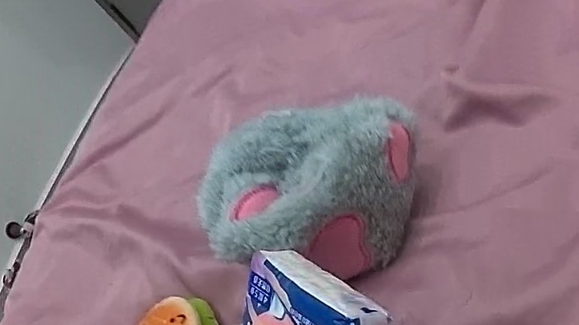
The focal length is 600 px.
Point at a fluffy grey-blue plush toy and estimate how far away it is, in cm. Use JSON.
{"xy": [316, 182], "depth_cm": 22.8}
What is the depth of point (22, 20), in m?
1.290
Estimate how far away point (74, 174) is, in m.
0.464
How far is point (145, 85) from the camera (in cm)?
48.7
